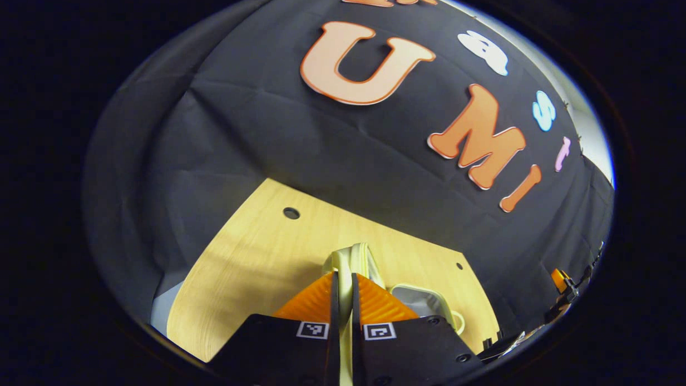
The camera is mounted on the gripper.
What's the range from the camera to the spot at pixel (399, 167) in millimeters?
568

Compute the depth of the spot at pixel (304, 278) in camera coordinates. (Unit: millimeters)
368

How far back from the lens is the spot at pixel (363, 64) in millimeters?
365

